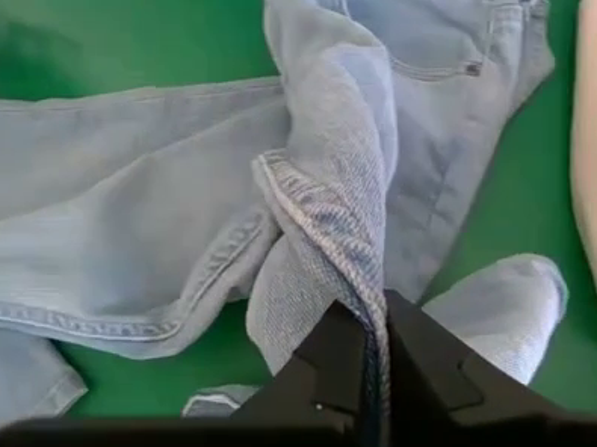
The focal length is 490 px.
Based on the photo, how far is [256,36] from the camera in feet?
1.374

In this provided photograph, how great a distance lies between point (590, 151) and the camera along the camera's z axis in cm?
34.8

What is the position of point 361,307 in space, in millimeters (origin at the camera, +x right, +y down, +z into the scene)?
(12, 15, 89)

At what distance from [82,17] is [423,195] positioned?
350 mm

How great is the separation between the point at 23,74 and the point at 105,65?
0.074 m

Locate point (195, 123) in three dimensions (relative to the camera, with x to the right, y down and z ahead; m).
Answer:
(-0.081, -0.080, 0.390)

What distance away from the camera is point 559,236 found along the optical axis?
349mm

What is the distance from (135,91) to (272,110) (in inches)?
4.72

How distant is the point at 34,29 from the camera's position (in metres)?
0.456

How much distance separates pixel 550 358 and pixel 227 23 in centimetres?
37.2

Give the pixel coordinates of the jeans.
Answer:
[348, 263]

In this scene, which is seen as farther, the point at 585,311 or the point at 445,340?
the point at 585,311

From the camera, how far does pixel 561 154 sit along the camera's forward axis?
0.366m

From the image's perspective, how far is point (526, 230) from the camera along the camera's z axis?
35.3 centimetres

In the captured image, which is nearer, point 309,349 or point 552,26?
point 309,349

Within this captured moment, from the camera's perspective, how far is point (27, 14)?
1.518 ft

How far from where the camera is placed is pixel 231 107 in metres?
0.391
